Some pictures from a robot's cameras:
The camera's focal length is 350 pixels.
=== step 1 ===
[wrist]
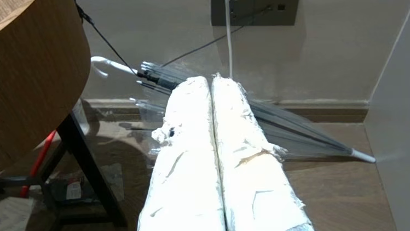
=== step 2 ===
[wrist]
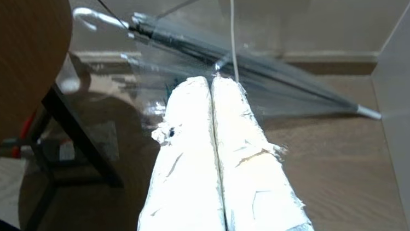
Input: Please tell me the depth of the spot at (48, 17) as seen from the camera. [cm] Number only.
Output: 37.2
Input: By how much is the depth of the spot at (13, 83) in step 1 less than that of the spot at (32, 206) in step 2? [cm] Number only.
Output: 40.9
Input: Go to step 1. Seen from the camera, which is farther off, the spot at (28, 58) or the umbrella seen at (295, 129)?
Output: umbrella seen at (295, 129)
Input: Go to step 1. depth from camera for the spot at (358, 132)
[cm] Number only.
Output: 98.2
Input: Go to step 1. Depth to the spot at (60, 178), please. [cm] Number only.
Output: 86.2
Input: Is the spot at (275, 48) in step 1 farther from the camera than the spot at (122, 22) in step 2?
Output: yep
